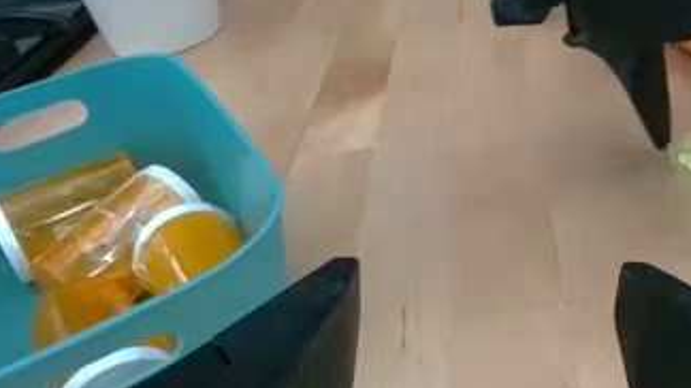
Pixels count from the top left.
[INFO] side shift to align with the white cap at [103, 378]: 10.7 cm to the left
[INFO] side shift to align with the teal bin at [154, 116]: 15.8 cm to the left
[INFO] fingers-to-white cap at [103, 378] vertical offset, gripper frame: 7.1 cm down
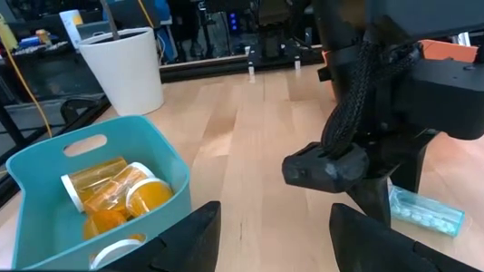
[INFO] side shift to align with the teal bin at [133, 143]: 15.9 cm to the left
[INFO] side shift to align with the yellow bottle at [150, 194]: 11.0 cm to the left
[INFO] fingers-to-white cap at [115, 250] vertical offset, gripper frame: 7.0 cm down
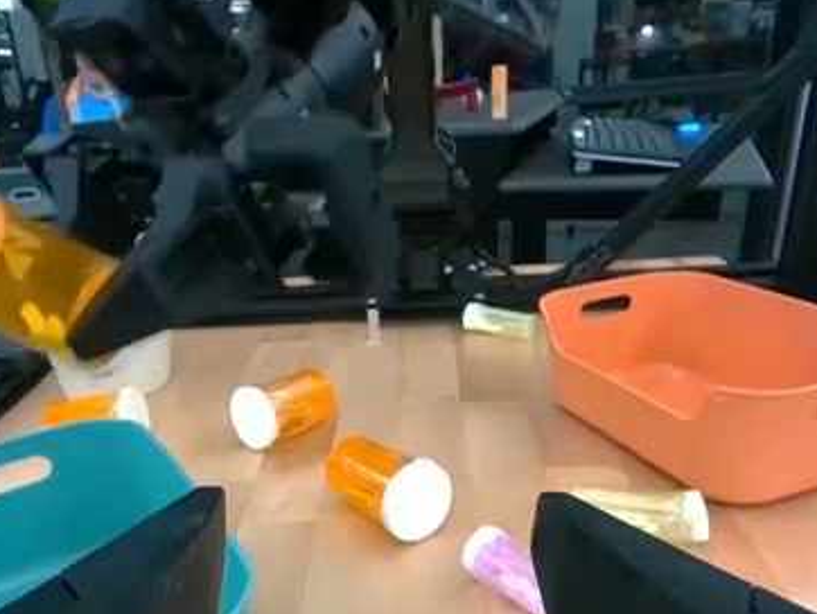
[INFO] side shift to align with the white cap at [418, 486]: 4.7 cm to the right
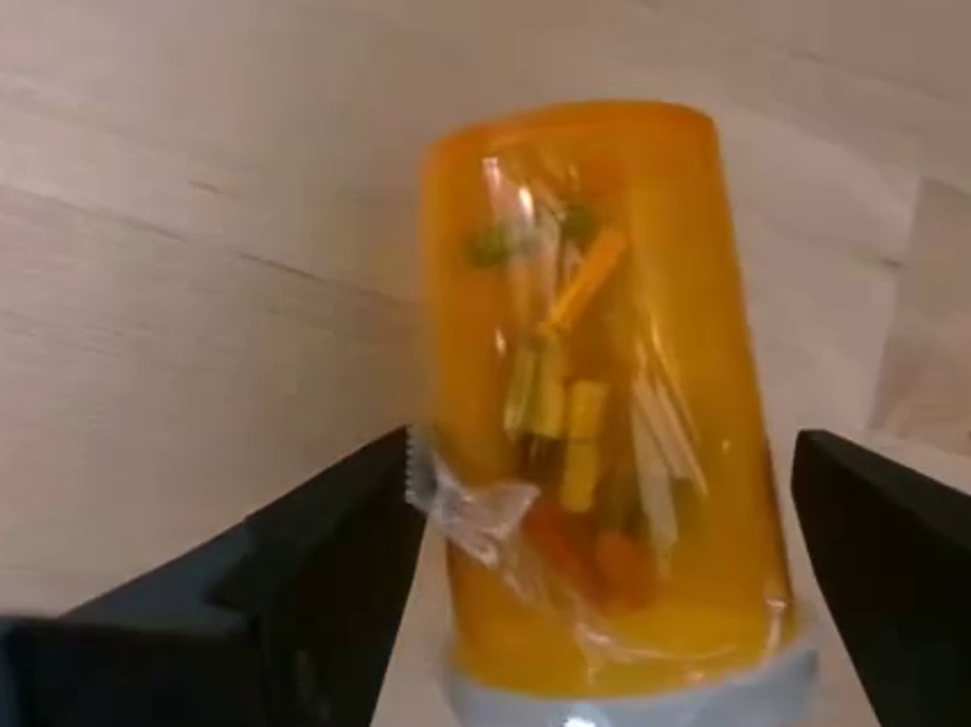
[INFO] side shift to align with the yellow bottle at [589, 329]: 0.6 cm to the left
